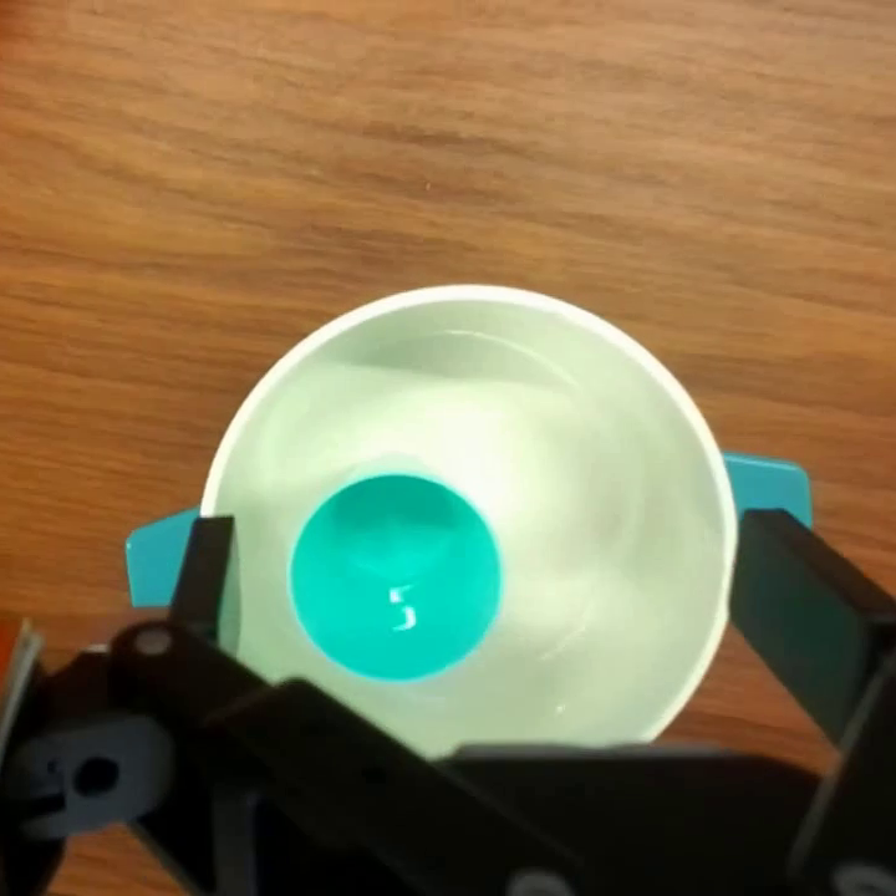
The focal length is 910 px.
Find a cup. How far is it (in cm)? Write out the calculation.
Location: (396, 578)
Endpoints: (290, 578), (500, 578)
Apparent size = 500 - 290 = 210 px
True size ~ 5.3 cm
Distance from the camera = focal length * true size / apparent size = 910 * 5.3 / 210 = 23.0 cm
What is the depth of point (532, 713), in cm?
25.6
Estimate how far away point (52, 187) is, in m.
0.277
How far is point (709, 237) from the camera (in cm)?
26.7
